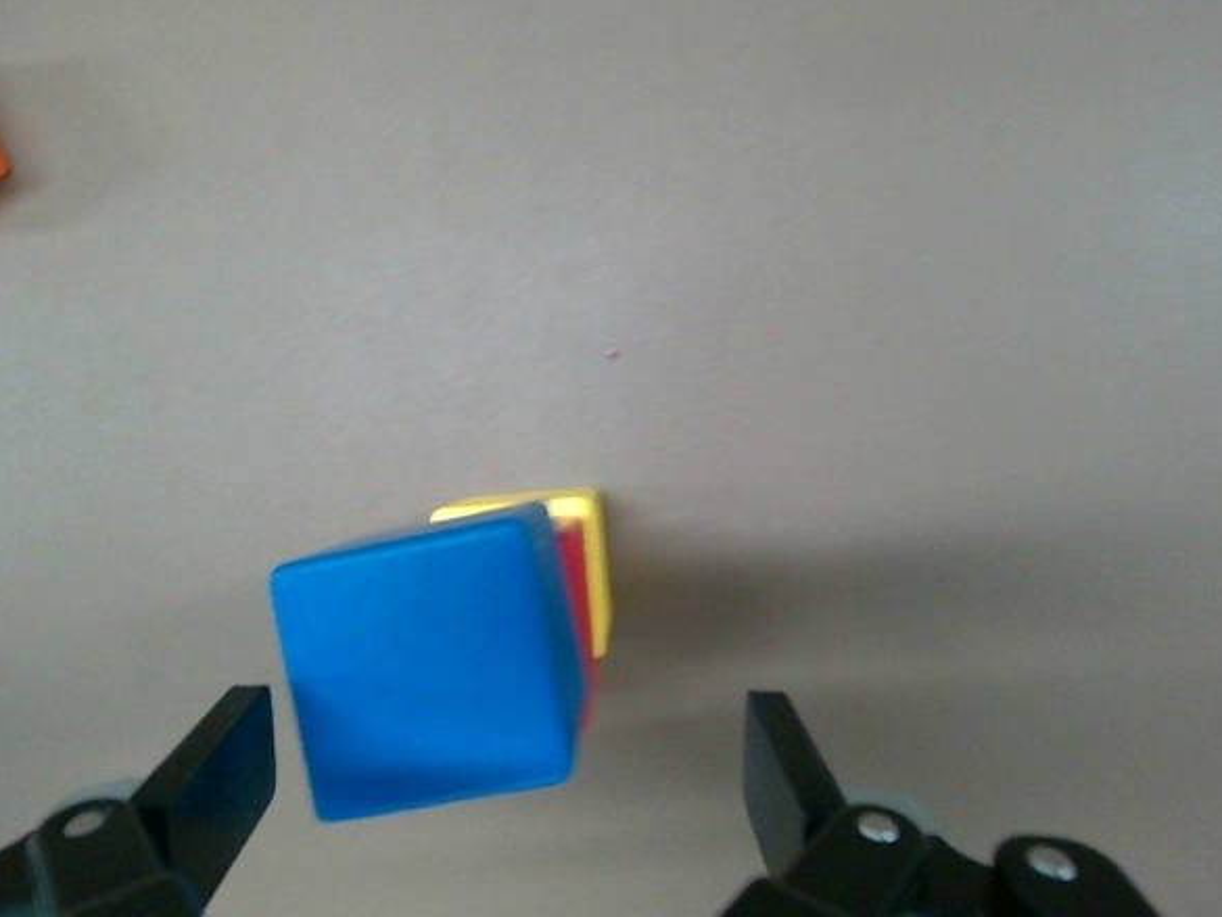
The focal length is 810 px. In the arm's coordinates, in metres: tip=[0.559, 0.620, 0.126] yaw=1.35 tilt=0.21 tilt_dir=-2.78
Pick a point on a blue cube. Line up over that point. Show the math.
Blue cube: at (431, 677)
Spot straight below the gripper: (518, 713)
Offset right in the image: about -0.012 m
Offset up in the image: about 0.013 m
Image right, in the arm's axes = (cos(yaw), sin(yaw)) = (cos(1.35), sin(1.35)) = (0.219, 0.976)
Image up, in the arm's axes = (-sin(yaw), cos(yaw)) = (-0.976, 0.219)
Move = offset right * image right + offset up * image up = -0.012 * (0.219, 0.976) + 0.013 * (-0.976, 0.219) = (-0.015, -0.009) m
Target = tip + move = (0.559, 0.620) + (-0.015, -0.009) = (0.544, 0.611) m
Length of the move = sqrt((-0.015)^2 + (-0.009)^2) = 0.017 m
Lined up before moving (within 0.02 m)? 0.017 < 0.02, so yes
